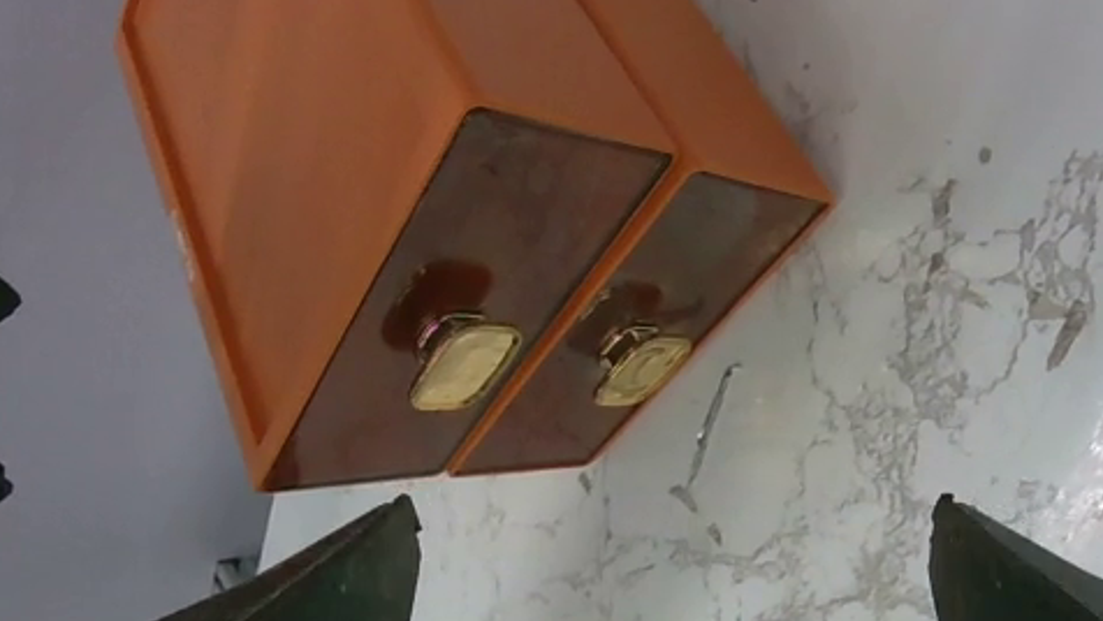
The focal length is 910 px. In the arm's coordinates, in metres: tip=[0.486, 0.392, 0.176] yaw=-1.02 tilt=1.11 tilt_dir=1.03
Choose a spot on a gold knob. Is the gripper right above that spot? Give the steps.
Gold knob: at (464, 353)
Spot straight below the gripper: (1044, 487)
Gap right in the picture ≈ -0.126 m
Gap up in the picture ≈ 0.041 m
Picture right, in the arm's axes = (cos(yaw), sin(yaw)) = (cos(-1.02), sin(-1.02)) = (0.523, -0.852)
Picture up, in the arm's axes = (-sin(yaw), cos(yaw)) = (0.852, 0.523)
Move = gap right · picture right + gap up · picture up = -0.126 · (0.523, -0.852) + 0.041 · (0.852, 0.523) = (-0.031, 0.129) m
New position = tip + move = (0.486, 0.392) + (-0.031, 0.129) = (0.455, 0.521) m
Distance to move = √((-0.031)² + 0.129²) = 0.133 m
Lined up (within 0.02 m)? 0.133 ≥ 0.02, so no
